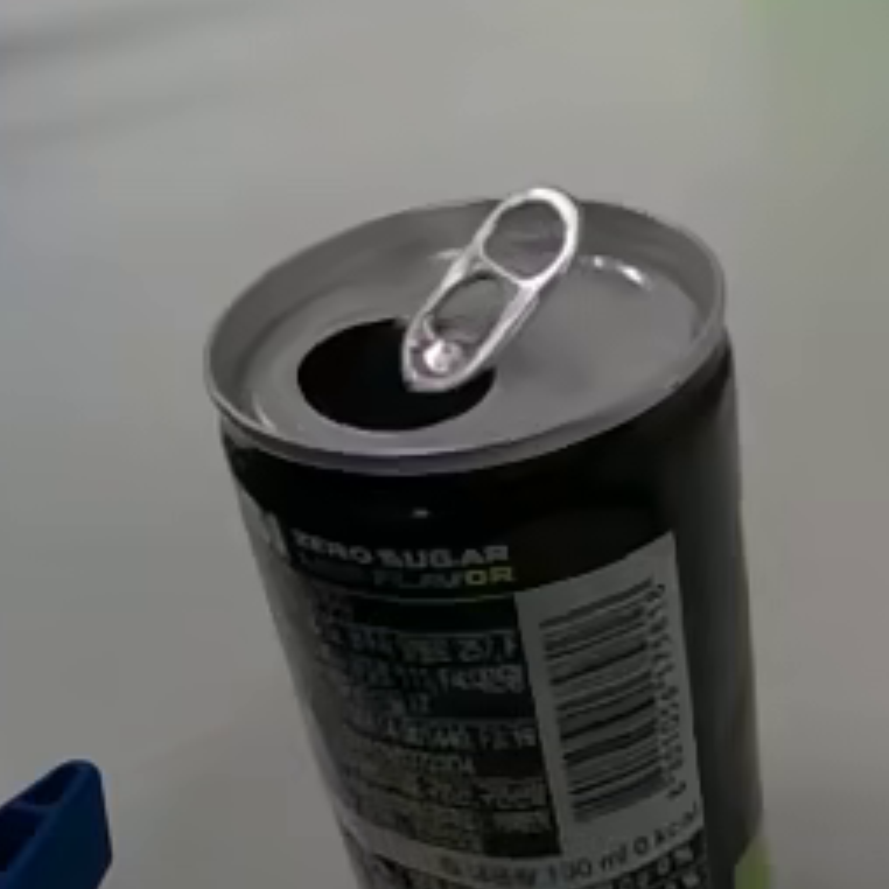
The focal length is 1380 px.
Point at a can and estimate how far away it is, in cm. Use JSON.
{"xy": [502, 565], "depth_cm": 12.2}
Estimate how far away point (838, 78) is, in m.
0.478
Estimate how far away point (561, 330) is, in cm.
13.5
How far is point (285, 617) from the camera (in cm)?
13.8
